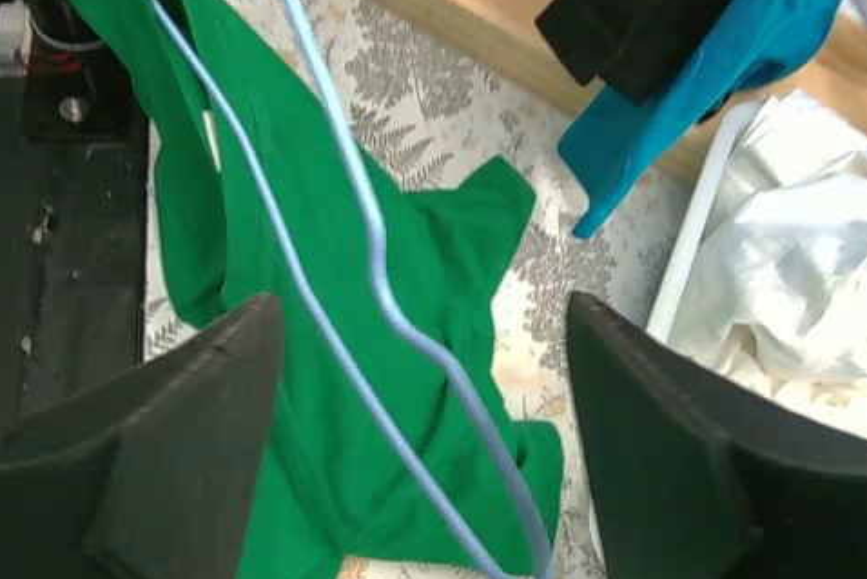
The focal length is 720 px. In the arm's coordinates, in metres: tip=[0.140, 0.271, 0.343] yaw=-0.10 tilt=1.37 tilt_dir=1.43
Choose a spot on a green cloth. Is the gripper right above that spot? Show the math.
Green cloth: pixel (340, 498)
Going straight down, the gripper lands at: (321, 483)
Gap right in the picture: about 0.010 m
Gap up in the picture: about -0.007 m
Picture right, in the arm's axes = (cos(yaw), sin(yaw)) = (cos(-0.10), sin(-0.10)) = (0.995, -0.100)
Picture up, in the arm's axes = (-sin(yaw), cos(yaw)) = (0.100, 0.995)
Move = gap right * picture right + gap up * picture up = 0.010 * (0.995, -0.100) + (-0.007) * (0.100, 0.995) = (0.009, -0.008) m
New position = tip + move = (0.140, 0.271) + (0.009, -0.008) = (0.149, 0.263) m
Length of the move = sqrt(0.009^2 + (-0.008)^2) = 0.012 m
Lined up (within 0.02 m)? 0.012 < 0.02, so yes
